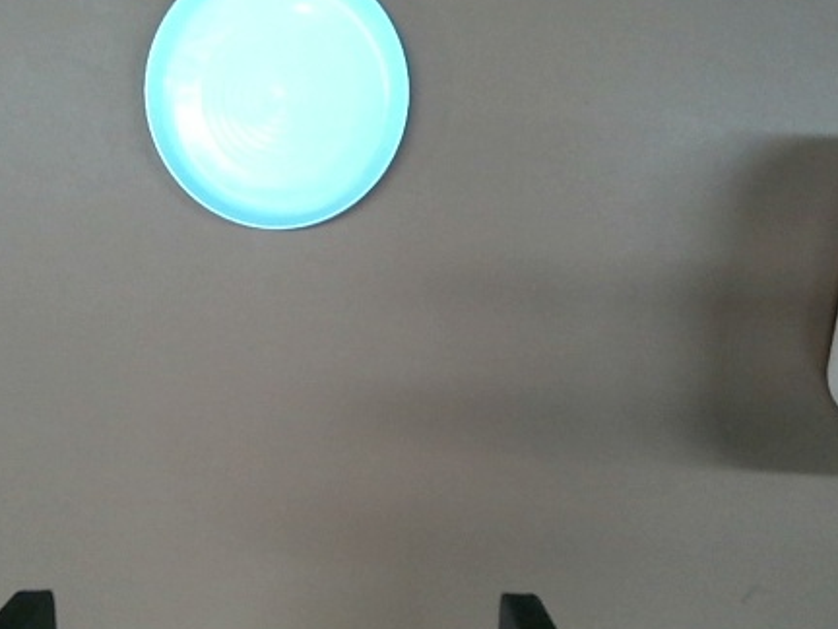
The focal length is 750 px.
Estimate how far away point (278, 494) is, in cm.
60.9
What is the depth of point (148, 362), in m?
0.586
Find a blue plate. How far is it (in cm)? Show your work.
Pixel: (276, 70)
Edges: (146, 91), (408, 91)
Span in the image = 408 − 146 = 262 px
Actual span ≈ 18.4 cm
Depth = focal length × actual span / span in the image = 750 × 18.4 / 262 = 52.7 cm
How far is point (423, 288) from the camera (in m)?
0.571
